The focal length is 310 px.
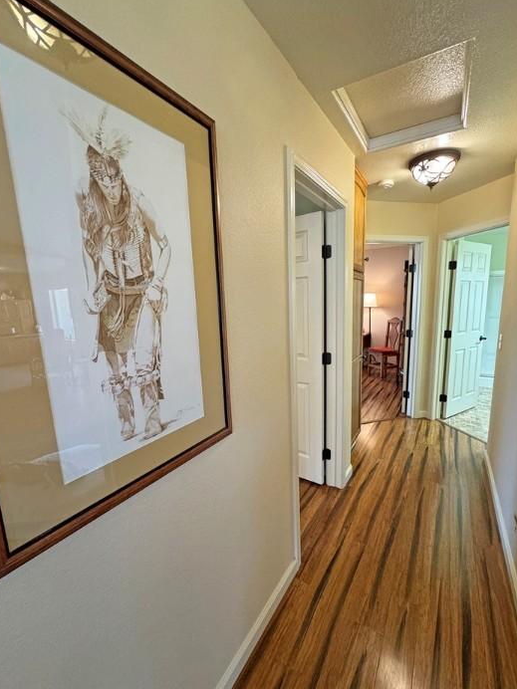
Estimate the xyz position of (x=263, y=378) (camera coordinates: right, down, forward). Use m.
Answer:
(0.02, 0.15, 1.34)

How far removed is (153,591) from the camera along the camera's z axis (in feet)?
2.77

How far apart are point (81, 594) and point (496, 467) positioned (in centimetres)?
279

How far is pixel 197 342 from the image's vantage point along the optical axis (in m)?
0.95

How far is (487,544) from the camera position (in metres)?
1.87

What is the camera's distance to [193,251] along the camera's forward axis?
3.04 feet

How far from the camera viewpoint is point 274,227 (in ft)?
4.51

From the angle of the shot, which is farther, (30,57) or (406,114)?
(406,114)

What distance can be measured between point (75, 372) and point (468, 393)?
15.3 feet

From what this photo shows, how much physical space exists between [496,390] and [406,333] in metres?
1.38

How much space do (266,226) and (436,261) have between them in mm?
3036

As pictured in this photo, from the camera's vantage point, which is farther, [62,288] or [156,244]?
[156,244]

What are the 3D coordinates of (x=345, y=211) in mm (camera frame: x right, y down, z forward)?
(602, -915, 2182)

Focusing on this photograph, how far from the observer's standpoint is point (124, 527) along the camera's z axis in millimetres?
759

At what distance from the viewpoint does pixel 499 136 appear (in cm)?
210

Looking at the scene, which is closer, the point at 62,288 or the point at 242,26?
the point at 62,288

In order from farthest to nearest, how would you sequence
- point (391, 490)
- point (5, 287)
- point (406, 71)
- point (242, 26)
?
point (391, 490) > point (406, 71) > point (242, 26) > point (5, 287)

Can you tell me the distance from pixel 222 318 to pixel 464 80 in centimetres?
179

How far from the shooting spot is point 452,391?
3.76 metres

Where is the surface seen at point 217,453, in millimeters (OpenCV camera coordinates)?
(-141, 380, 1073)

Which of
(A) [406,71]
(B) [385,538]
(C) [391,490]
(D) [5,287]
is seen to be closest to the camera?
(D) [5,287]

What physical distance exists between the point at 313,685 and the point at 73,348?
61.7 inches

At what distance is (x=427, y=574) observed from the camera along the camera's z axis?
5.47 ft
